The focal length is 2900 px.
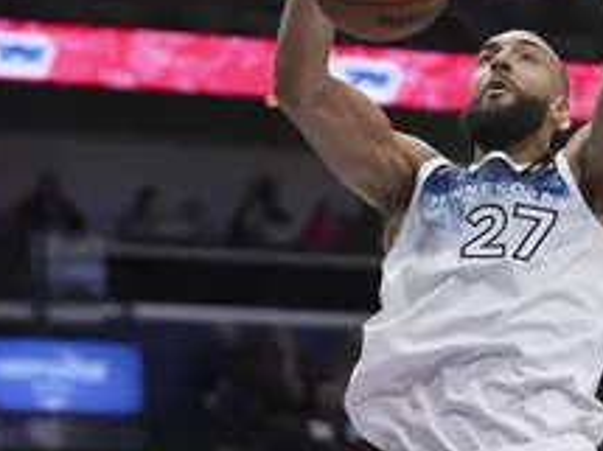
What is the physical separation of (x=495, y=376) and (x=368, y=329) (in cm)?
27

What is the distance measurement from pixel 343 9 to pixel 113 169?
15.4 meters

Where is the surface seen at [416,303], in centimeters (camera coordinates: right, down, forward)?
(21, 14, 530)

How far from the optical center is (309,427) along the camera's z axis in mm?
17403

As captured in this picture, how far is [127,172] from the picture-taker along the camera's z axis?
2068 cm

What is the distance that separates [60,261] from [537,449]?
13.5 meters

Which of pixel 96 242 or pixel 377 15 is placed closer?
pixel 377 15

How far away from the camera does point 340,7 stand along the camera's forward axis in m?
5.30

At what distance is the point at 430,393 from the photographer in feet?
17.2

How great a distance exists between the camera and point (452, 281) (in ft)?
17.3

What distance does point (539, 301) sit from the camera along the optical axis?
206 inches

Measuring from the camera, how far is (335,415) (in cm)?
1745

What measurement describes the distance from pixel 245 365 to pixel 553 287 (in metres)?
12.7

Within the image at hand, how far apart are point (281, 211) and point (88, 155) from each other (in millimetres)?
1456

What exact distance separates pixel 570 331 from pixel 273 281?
556 inches

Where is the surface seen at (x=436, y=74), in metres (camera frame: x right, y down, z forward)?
(0.81, -0.91, 17.45)

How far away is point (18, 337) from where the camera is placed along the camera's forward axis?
18049 mm

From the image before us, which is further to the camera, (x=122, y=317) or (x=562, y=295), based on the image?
(x=122, y=317)

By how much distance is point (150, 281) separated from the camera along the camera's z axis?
757 inches

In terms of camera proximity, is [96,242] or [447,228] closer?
[447,228]

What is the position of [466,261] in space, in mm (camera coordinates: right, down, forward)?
(301, 67, 5285)
